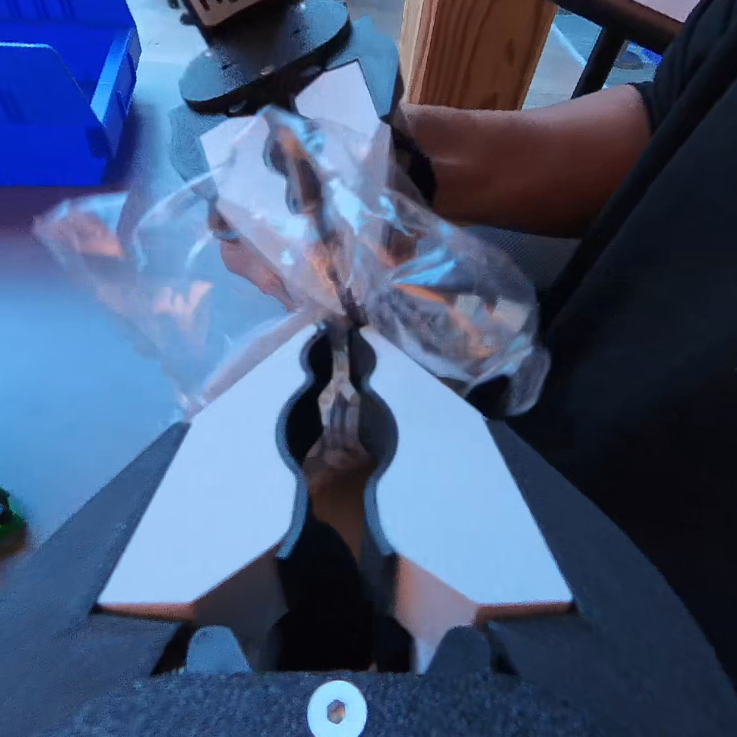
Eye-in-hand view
the surface at (606,320) depth from viewpoint: 248 mm
farther from lens, the surface at (585,307) or the surface at (385,454): The surface at (585,307)
distance from camera to the surface at (625,255): 242 mm
the surface at (551,453) z-depth: 264 mm
